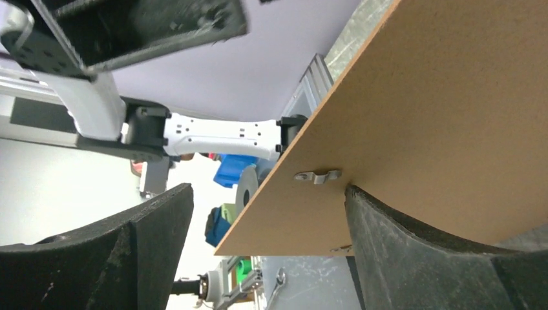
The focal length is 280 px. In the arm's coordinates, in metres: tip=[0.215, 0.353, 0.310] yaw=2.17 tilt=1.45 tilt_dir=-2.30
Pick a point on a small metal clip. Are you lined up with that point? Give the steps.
Small metal clip: at (318, 179)
Going straight down, the gripper lands at: (473, 219)
Error right in the image ~ 0.024 m (as if seen from straight overhead; perspective puts the point's pixel left of the landing spot)
Error up in the image ~ 0.001 m
Image right, in the arm's axes = (cos(yaw), sin(yaw)) = (cos(2.17), sin(2.17)) = (-0.564, 0.826)
Image up, in the arm's axes = (-sin(yaw), cos(yaw)) = (-0.826, -0.564)
Move = error right * image right + error up * image up = 0.024 * (-0.564, 0.826) + 0.001 * (-0.826, -0.564) = (-0.014, 0.019) m
Target = tip + move = (0.215, 0.353) + (-0.014, 0.019) = (0.201, 0.372) m
Distance to move = sqrt((-0.014)**2 + 0.019**2) = 0.024 m
Lined up (within 0.02 m)? 0.024 >= 0.02, so no
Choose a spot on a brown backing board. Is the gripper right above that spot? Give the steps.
Brown backing board: at (427, 124)
Going straight down, the gripper lands at: (473, 219)
Error right in the image ~ 0.070 m (as if seen from straight overhead; perspective puts the point's pixel left of the landing spot)
Error up in the image ~ 0.013 m
Image right, in the arm's axes = (cos(yaw), sin(yaw)) = (cos(2.17), sin(2.17)) = (-0.564, 0.826)
Image up, in the arm's axes = (-sin(yaw), cos(yaw)) = (-0.826, -0.564)
Move = error right * image right + error up * image up = 0.070 * (-0.564, 0.826) + 0.013 * (-0.826, -0.564) = (-0.050, 0.050) m
Target = tip + move = (0.215, 0.353) + (-0.050, 0.050) = (0.165, 0.403) m
Distance to move = sqrt((-0.050)**2 + 0.050**2) = 0.071 m
Lined up (within 0.02 m)? 0.071 >= 0.02, so no
